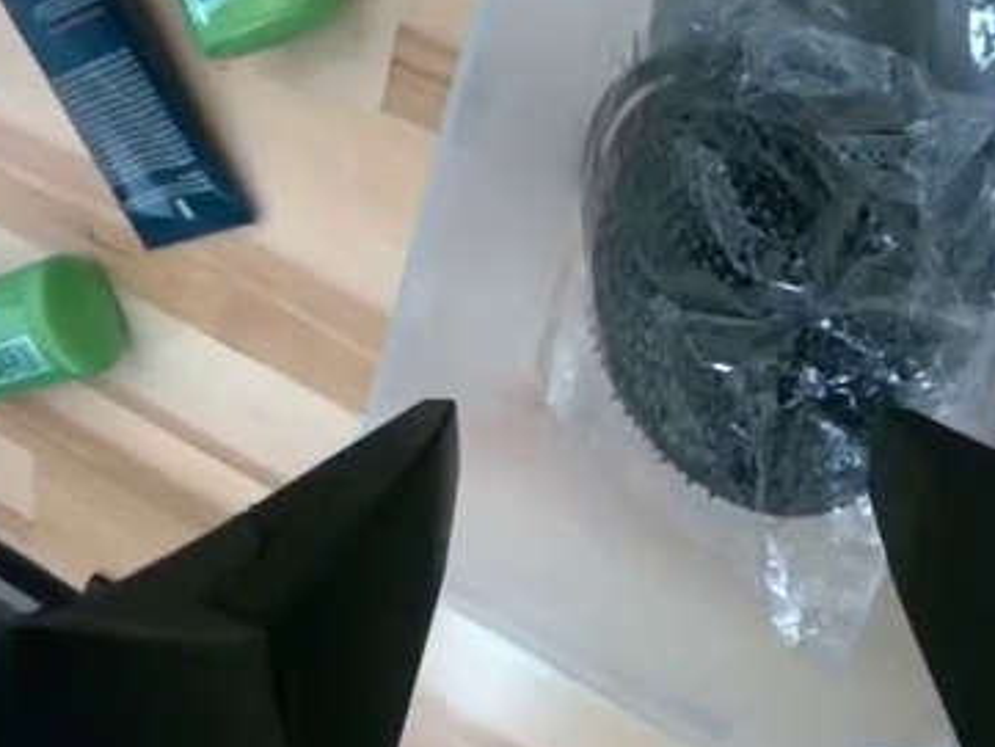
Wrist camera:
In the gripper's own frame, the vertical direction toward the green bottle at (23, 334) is down.
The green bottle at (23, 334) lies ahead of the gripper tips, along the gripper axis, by 15 cm.
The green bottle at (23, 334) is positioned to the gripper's left.
